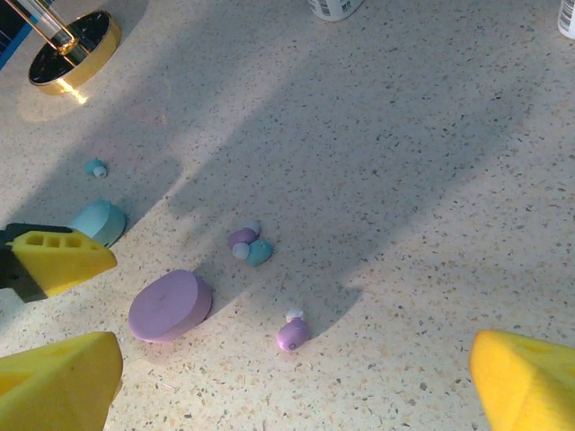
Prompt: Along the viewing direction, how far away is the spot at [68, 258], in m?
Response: 0.233 m

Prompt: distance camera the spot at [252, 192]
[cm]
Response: 29.3 cm

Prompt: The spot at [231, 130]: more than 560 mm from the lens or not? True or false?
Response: False

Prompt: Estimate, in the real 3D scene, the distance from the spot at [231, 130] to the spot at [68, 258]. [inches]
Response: 7.0 in

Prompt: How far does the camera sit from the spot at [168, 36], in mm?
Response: 467 mm

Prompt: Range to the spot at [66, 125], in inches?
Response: 18.1 in

